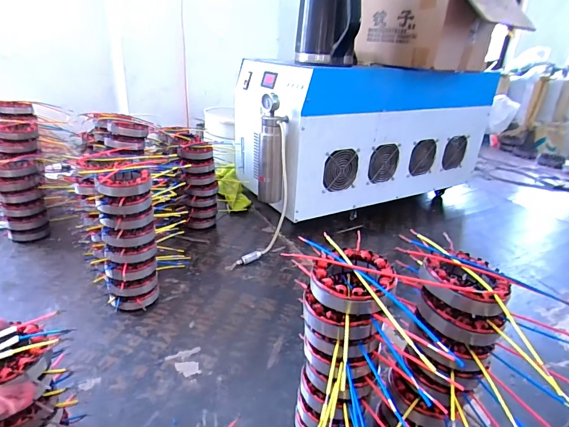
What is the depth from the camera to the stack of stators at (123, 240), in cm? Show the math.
Opposite edges: (121, 169), (133, 311)
True span across the line of sight: about 25.1 cm
Span in the image = sqrt((133 - 121)^2 + (311 - 169)^2) = 143 px
Focal length: about 370 px
Distance from the camera = focal length * true span / span in the image = 370 * 25.1 / 143 = 64.9 cm
